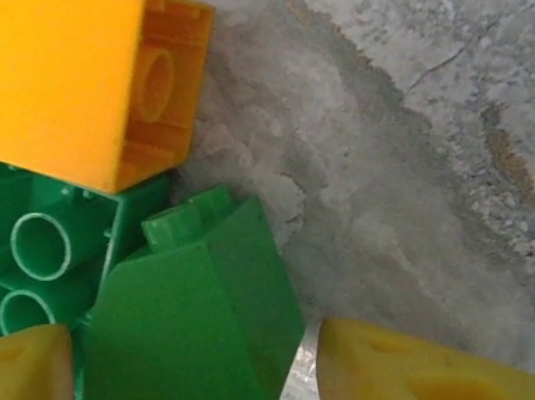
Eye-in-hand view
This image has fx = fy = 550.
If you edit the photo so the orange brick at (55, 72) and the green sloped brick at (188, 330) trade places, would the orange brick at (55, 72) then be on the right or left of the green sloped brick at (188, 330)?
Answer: Right.
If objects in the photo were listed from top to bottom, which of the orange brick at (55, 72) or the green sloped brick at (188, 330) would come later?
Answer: The green sloped brick.
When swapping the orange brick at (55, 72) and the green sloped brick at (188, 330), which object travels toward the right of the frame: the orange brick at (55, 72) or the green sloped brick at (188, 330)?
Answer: The orange brick.
